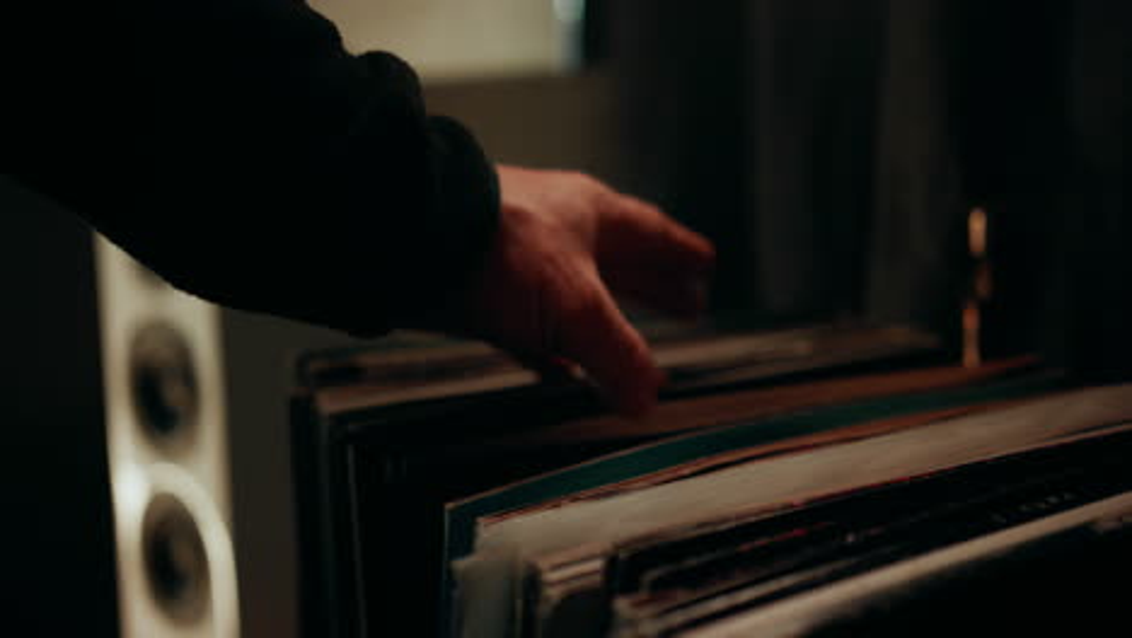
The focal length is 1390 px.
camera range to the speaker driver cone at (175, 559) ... 1.68 m
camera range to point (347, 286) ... 0.87 m
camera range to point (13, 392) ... 1.77 m
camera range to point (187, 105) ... 0.84 m
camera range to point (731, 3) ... 1.45 m
